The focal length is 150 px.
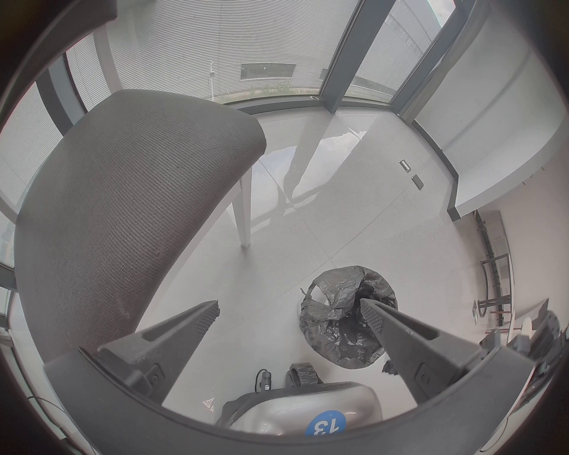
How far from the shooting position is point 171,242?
8.5cm

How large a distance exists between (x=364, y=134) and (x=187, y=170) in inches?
52.57

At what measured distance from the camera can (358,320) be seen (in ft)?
1.19

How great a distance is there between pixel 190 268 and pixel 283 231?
0.36 meters

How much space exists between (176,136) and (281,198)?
1.729 ft

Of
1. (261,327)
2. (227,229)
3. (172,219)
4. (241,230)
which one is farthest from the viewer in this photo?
(227,229)

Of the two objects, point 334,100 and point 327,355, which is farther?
point 334,100

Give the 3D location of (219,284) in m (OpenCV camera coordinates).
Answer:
(-0.214, 0.184, 0.458)

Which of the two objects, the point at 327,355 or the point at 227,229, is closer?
the point at 327,355

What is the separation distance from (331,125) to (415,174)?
840 millimetres

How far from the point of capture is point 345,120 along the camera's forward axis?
3.300 feet

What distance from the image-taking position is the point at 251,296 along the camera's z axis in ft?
1.54

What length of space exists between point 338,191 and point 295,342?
0.67 meters

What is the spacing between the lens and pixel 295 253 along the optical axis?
0.56m

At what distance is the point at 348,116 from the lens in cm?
104.7

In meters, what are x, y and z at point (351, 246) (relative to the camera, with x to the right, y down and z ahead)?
(0.287, 0.079, 0.623)

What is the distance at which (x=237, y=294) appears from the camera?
463 mm

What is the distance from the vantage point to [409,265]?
2.192ft

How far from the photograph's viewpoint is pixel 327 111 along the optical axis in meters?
0.99

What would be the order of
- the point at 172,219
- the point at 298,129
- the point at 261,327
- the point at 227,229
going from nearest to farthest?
the point at 172,219 → the point at 261,327 → the point at 227,229 → the point at 298,129

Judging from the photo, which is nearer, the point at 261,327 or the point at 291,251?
the point at 261,327

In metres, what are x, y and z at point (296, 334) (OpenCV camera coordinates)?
(0.039, 0.361, 0.457)

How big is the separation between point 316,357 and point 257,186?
698mm
